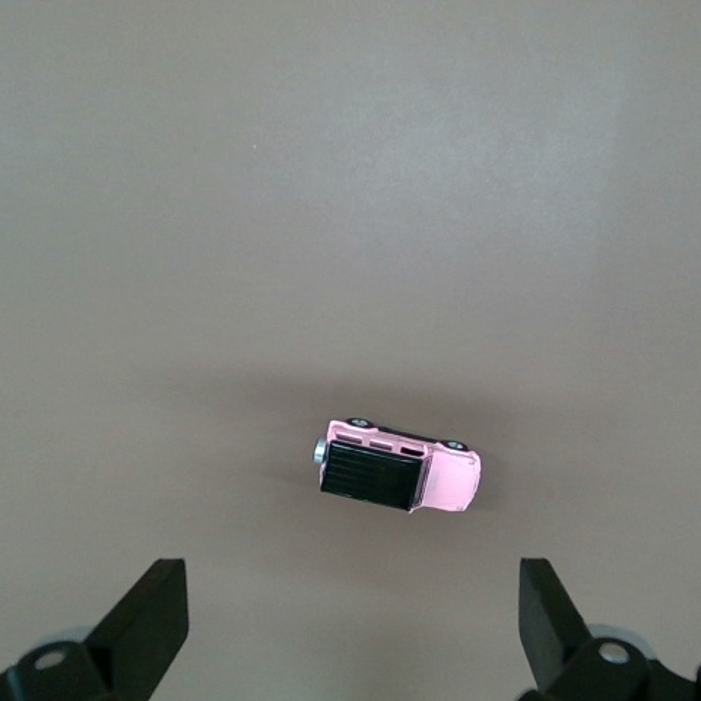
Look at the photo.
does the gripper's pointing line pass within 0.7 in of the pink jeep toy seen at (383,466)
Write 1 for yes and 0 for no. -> 0
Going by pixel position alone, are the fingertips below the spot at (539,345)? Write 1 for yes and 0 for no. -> 1
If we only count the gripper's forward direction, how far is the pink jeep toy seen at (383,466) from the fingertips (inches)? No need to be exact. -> 10
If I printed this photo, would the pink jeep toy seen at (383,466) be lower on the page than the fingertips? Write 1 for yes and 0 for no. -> 0
